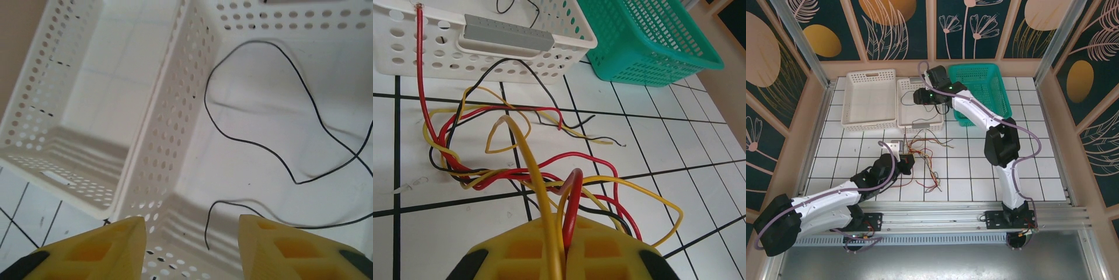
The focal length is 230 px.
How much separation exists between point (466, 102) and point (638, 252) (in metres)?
0.216

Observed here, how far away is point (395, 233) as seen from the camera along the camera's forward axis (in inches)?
6.15

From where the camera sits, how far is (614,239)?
0.071m

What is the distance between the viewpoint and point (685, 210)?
1.081 feet

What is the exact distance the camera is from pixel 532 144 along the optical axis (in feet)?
0.816

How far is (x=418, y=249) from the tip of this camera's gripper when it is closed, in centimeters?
12.5

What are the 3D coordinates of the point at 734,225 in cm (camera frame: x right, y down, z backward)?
(29.0, 13.9, -37.7)

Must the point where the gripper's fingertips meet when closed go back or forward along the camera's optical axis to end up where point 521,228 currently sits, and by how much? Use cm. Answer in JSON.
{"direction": "back", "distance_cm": 1.7}

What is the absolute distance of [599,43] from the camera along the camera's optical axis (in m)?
0.350

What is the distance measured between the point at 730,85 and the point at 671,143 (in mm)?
395

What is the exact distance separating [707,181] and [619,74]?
24.3 cm

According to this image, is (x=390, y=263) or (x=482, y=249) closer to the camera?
(x=482, y=249)

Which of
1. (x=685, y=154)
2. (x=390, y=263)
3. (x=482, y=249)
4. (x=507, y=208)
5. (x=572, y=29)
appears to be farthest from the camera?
(x=685, y=154)

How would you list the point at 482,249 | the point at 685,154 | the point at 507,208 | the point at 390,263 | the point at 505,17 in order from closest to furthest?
the point at 482,249 < the point at 390,263 < the point at 507,208 < the point at 505,17 < the point at 685,154

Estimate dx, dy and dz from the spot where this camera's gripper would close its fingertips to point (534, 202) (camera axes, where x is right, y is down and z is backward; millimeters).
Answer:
(-24, 24, -125)

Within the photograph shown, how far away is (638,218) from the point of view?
276mm

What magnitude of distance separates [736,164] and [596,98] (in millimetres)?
381

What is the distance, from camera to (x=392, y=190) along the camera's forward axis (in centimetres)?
16.7

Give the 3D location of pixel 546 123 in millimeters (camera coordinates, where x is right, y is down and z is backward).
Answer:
(-13, -20, -273)

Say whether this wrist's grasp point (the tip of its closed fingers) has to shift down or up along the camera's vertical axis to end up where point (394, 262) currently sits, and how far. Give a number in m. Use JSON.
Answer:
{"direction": "down", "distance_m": 0.045}

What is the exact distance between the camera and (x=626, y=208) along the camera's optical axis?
10.80 inches

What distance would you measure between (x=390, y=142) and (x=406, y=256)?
0.087 metres

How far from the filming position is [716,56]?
0.415m

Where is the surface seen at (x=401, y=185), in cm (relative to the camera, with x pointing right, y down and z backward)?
(-11.8, 3.3, -17.1)

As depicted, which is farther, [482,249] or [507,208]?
[507,208]

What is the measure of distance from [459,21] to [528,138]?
0.126 m

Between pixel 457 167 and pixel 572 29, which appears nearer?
pixel 457 167
